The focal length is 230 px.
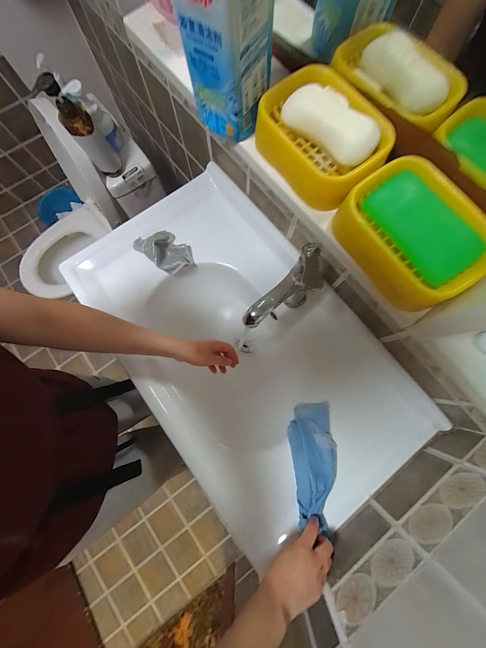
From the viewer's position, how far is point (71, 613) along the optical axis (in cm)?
107.3

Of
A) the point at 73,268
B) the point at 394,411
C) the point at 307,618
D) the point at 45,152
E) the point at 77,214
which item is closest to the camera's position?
the point at 394,411

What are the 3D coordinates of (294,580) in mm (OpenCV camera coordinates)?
(76, 375, 341)

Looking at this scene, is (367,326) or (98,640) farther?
(98,640)

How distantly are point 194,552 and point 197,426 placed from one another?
1118 millimetres

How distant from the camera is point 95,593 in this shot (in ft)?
3.643

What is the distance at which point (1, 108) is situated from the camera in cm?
112.7

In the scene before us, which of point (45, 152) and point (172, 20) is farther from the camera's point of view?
point (45, 152)

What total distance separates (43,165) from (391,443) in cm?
208.6

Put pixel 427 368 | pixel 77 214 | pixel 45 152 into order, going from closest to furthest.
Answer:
1. pixel 427 368
2. pixel 77 214
3. pixel 45 152

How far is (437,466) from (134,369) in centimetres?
60.6

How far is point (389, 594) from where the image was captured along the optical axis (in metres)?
0.305

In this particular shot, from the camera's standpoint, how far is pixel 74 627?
3.456ft

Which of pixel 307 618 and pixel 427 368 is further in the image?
pixel 307 618

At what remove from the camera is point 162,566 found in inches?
44.95

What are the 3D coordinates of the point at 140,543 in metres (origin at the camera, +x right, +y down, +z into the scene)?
(-0.507, 1.089, 1.156)

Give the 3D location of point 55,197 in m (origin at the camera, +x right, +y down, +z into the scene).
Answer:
(-1.028, -0.696, 1.279)

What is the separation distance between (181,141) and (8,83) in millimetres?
1151

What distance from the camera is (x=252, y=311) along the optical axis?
433 mm

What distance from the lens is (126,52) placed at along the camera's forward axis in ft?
2.030

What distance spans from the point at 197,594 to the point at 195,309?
1.412m

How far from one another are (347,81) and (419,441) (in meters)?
0.582

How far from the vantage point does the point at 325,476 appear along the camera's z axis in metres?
0.461
